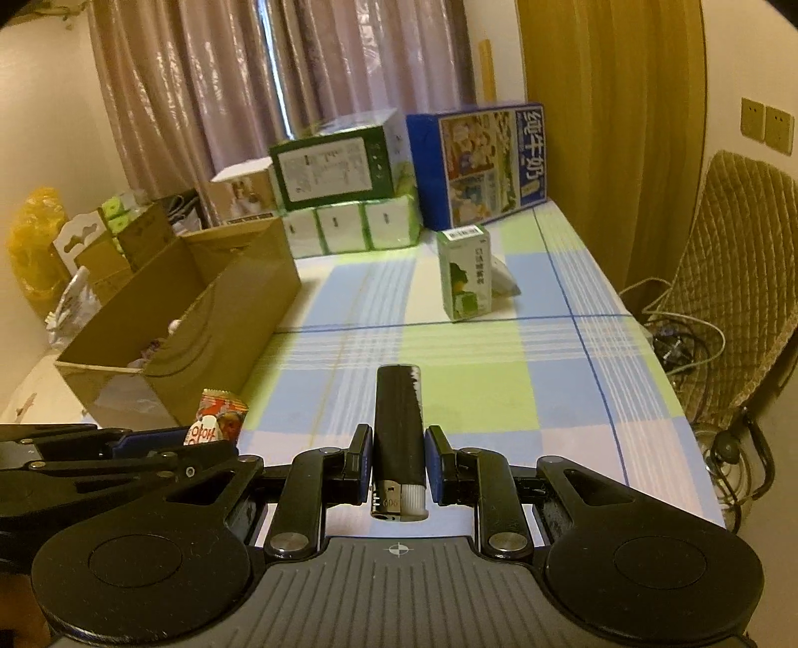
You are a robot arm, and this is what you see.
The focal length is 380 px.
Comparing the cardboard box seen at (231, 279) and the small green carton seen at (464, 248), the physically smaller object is the small green carton.
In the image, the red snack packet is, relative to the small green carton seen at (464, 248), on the left.
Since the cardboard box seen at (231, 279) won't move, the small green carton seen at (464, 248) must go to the left in the image to meet it.
